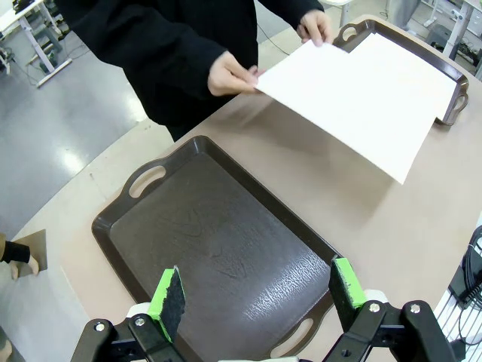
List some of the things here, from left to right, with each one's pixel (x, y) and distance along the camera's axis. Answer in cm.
- brown plastic tray: [251, 271], 42.5 cm
- brown plastic tray: [351, 35], 68.9 cm

